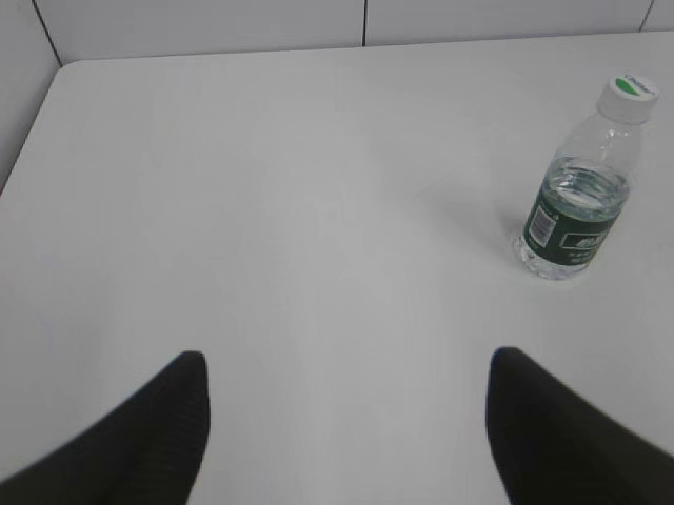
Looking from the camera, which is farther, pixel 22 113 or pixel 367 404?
pixel 22 113

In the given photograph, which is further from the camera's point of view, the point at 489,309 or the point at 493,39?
the point at 493,39

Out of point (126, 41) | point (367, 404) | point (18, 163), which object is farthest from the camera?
point (126, 41)

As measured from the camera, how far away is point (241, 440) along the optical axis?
350 millimetres

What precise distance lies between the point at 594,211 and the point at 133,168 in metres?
0.428

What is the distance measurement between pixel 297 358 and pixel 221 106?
338 mm

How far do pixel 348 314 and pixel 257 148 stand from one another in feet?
0.745

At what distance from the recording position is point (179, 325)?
41.1cm

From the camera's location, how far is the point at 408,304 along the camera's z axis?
0.420 metres

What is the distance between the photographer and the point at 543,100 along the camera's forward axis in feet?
1.952

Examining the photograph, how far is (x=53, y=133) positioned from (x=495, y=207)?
1.575 feet

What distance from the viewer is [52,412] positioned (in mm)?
365

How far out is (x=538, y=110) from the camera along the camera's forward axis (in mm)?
582

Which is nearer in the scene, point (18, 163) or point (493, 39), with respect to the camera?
point (18, 163)

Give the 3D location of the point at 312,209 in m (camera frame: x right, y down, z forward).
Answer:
(-0.024, -0.024, 0.492)

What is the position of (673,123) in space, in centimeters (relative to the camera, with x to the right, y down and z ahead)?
(35.9, -11.9, 55.8)

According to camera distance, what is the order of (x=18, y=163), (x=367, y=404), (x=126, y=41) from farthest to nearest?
1. (x=126, y=41)
2. (x=18, y=163)
3. (x=367, y=404)

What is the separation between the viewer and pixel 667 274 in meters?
0.436

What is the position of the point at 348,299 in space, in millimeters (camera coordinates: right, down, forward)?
(9, 53, 424)

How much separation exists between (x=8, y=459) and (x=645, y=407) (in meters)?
0.429

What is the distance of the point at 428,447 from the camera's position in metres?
0.346

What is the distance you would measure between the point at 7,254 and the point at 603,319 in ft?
1.661

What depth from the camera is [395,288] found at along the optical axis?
430mm
